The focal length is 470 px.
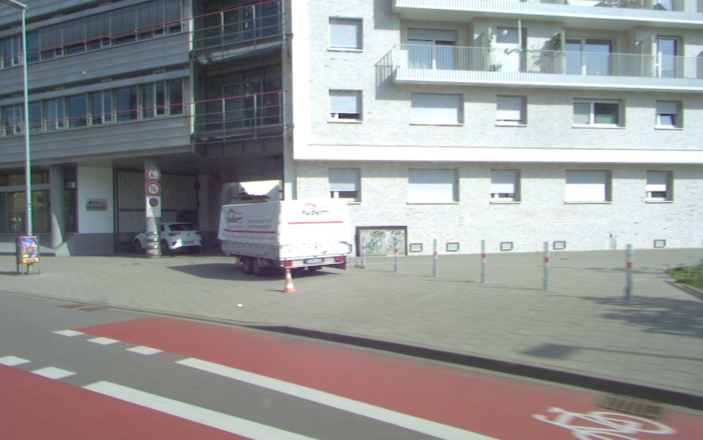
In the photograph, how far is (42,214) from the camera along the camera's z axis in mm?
24387

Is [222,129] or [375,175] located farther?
[222,129]

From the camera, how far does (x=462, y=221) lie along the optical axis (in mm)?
20458

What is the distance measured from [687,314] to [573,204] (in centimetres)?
1497

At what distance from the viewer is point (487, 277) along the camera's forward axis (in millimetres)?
11800

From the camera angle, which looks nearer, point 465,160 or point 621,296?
point 621,296

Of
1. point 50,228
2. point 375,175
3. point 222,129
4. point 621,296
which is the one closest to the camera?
point 621,296

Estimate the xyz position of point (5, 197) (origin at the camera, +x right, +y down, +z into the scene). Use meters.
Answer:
(-20.66, -1.28, 27.62)

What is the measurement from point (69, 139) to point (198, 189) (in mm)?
7432

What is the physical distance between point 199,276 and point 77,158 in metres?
12.4

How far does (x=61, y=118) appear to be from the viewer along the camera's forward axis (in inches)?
900

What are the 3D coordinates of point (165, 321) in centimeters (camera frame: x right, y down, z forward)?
(-317, 166, 790)

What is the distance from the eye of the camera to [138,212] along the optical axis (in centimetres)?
2529

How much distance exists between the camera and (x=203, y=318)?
8265 mm

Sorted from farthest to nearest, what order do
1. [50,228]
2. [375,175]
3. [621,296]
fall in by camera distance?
[50,228], [375,175], [621,296]

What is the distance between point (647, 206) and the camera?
21911 mm

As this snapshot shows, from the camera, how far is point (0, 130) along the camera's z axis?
24563 millimetres

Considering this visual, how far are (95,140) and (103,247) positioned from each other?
557 cm

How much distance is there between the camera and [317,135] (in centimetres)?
1895

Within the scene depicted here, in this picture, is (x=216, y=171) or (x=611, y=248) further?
(x=216, y=171)

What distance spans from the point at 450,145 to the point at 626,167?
8523 mm

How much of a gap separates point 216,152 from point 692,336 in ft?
61.9

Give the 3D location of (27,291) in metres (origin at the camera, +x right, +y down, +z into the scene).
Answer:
(-8.24, 1.76, 11.73)
